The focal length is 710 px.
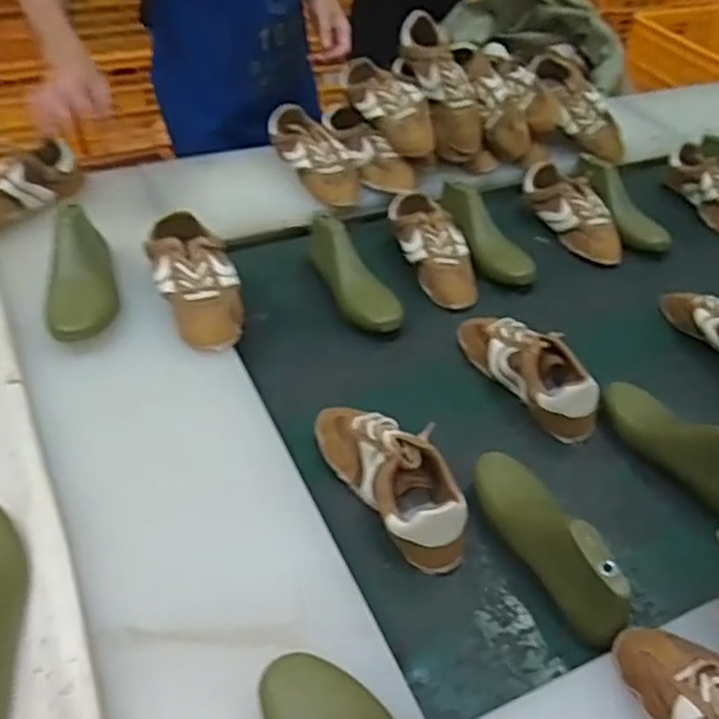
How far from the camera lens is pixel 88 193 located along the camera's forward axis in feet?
4.003

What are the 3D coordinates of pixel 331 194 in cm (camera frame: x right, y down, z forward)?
(-4.2, -26.7, 123.1)

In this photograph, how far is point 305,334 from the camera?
1006 millimetres

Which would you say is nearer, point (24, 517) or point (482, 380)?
point (24, 517)

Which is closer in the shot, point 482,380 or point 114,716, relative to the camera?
point 114,716

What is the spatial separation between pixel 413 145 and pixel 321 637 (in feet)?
2.856

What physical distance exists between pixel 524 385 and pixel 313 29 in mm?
885

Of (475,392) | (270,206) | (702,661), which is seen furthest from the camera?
(270,206)

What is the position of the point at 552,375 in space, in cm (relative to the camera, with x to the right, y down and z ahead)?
(24.3, 1.9, 87.8)

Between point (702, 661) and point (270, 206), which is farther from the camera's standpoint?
point (270, 206)

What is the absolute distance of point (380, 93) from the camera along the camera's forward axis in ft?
4.162

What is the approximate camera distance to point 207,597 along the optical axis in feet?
2.074

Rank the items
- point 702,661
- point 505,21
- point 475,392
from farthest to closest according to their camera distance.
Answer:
point 505,21 > point 475,392 > point 702,661

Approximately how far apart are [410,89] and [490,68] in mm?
181

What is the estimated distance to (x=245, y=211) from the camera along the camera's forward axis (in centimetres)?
122.5

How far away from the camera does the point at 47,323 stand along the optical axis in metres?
0.925

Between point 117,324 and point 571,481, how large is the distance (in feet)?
1.945

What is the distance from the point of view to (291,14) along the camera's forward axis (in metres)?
1.417

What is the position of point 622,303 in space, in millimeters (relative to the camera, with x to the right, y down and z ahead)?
(407, -87, 1072)

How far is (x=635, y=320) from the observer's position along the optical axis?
1036mm

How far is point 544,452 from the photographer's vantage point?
0.823m

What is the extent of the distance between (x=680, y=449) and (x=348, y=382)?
0.414 m

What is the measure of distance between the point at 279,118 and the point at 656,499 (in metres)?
0.906
